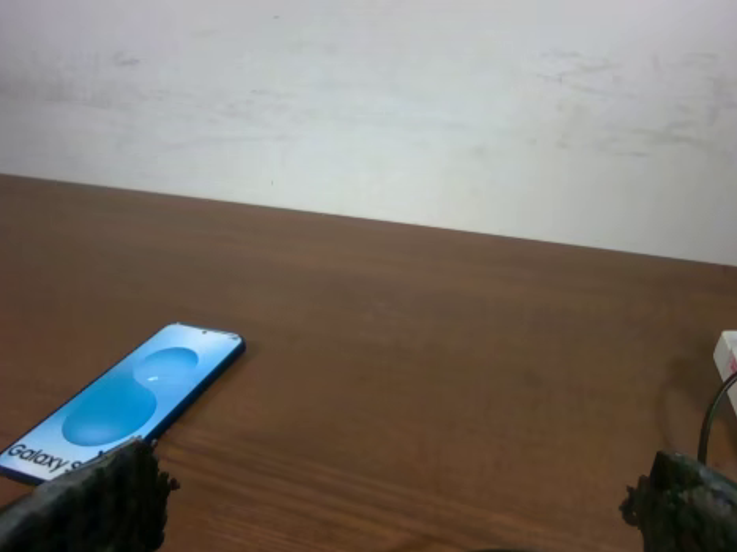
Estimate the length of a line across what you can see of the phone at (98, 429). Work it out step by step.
Actual size ≈ 16.0 cm
Edge pixels: (30, 482), (226, 331)
Size in the image = √((226 − 30)² + (482 − 331)²) = 247 px
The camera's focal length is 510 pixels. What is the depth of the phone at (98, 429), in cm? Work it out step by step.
Depth = focal length × actual size ÷ size in the image = 510 × 16.0 ÷ 247 = 33.0 cm
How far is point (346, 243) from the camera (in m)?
0.59
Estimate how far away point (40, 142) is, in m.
0.74
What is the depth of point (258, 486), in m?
0.29
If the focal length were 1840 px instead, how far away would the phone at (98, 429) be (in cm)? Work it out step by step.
Depth = focal length × actual size ÷ size in the image = 1840 × 16.0 ÷ 247 = 119.2 cm
